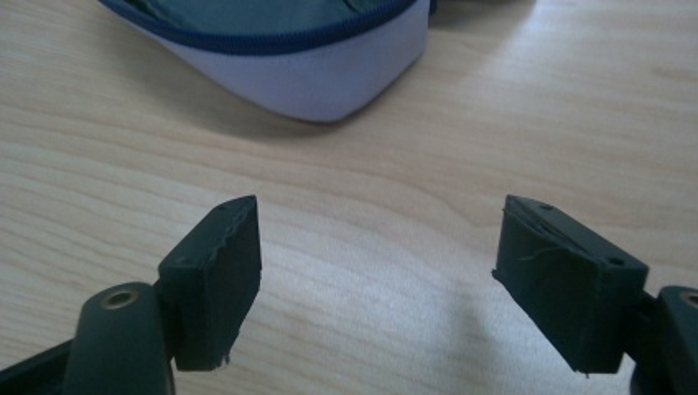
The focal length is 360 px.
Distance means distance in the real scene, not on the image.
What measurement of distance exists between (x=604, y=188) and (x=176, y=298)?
156mm

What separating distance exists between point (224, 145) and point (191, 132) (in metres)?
0.021

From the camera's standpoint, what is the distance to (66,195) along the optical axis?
0.160 m

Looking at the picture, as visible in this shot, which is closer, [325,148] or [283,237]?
[283,237]

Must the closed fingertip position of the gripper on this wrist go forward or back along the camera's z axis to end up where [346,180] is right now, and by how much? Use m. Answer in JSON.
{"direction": "forward", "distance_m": 0.041}

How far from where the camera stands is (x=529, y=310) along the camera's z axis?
0.276 ft

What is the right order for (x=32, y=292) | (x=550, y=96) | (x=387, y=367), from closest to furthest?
(x=387, y=367), (x=32, y=292), (x=550, y=96)

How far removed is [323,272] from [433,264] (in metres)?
0.041

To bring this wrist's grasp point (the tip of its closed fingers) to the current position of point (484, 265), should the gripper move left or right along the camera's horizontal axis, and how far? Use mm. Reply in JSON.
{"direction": "right", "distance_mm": 40}

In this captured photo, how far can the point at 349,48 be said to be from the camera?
0.141m

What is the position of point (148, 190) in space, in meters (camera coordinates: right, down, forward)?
(-0.089, -0.003, 0.158)

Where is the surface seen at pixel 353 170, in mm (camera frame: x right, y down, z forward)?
(2, -12, 156)

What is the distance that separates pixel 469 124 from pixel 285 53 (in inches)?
3.44

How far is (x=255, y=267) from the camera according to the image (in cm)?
9.1

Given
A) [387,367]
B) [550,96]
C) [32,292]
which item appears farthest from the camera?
[550,96]

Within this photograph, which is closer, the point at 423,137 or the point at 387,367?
the point at 387,367

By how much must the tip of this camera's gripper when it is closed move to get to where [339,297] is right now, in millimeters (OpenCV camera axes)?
(-12, 29, 15)

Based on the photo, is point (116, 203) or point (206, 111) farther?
point (206, 111)

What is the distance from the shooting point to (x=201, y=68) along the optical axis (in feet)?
0.535

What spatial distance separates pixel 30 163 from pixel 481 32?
0.243 m

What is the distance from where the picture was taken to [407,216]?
0.142 meters

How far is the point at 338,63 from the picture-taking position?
5.61 inches

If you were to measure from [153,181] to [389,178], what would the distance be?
0.346 ft

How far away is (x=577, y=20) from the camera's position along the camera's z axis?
0.654 ft

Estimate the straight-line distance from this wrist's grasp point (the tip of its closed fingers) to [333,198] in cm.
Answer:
4.0

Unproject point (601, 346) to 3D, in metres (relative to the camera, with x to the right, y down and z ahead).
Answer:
(0.048, 0.028, 0.068)

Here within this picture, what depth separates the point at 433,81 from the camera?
0.181 m
